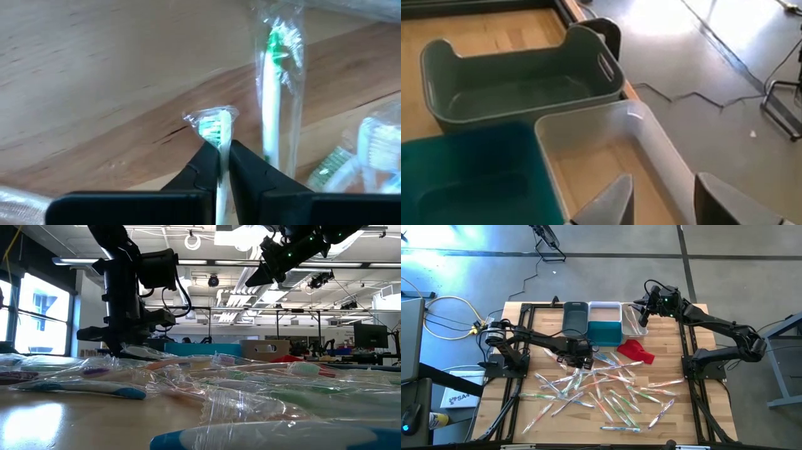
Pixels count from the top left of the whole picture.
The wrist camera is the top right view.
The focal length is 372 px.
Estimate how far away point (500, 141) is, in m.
0.370
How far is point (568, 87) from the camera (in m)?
0.504
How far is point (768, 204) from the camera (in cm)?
152.8
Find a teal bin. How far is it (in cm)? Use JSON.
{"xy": [467, 197], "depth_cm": 37.1}
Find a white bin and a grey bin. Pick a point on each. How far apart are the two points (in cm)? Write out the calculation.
White bin: at (617, 165), depth ~ 42.9 cm
Grey bin: at (519, 84), depth ~ 49.2 cm
Difference across the image ~ 16.7 cm
Depth difference = 49.2 - 42.9 = 6.3 cm
Total distance = sqrt(difference across the image**2 + depth difference**2) = sqrt(16.7**2 + 6.3**2) = 17.8 cm
